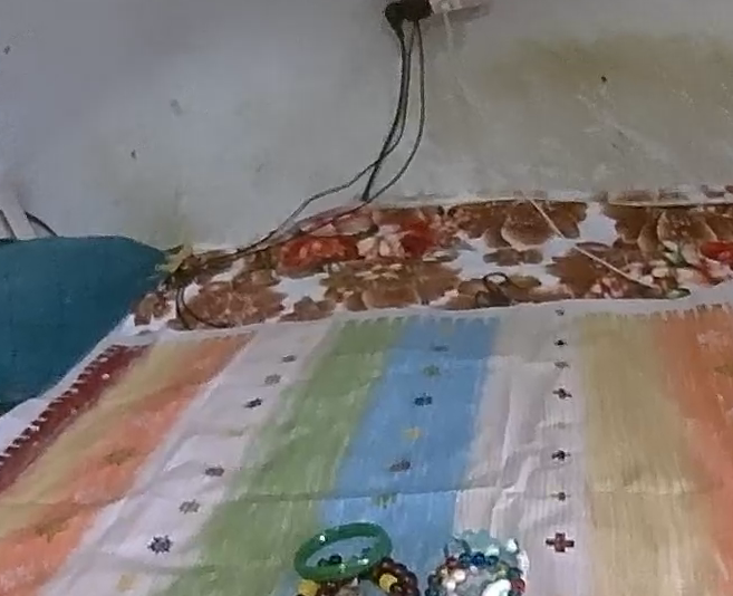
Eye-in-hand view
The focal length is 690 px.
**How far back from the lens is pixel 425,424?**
about 65.0cm

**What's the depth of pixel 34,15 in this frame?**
about 124.9cm

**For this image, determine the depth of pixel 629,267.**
about 92.4cm

